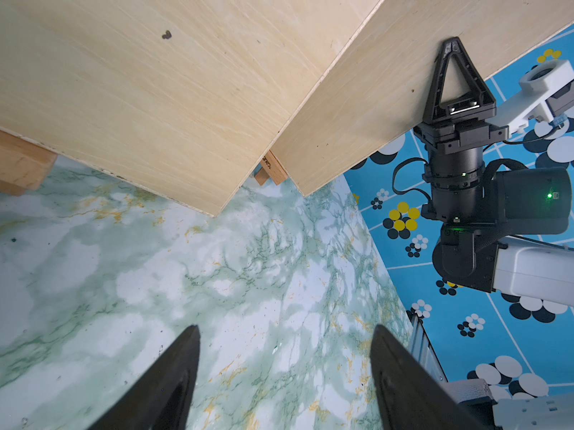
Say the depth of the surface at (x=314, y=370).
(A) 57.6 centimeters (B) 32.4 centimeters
B
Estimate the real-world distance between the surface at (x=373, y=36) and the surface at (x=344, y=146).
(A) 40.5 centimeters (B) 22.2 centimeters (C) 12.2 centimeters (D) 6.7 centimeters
C
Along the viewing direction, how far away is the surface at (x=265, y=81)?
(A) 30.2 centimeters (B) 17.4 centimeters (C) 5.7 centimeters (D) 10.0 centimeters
B
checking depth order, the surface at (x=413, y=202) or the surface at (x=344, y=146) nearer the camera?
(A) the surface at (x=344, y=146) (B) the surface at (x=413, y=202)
A
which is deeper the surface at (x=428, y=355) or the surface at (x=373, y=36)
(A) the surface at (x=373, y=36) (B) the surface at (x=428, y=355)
B
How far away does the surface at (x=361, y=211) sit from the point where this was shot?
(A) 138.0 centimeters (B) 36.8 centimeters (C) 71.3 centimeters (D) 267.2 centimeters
C
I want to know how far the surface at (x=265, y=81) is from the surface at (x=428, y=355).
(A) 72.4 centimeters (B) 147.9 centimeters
A
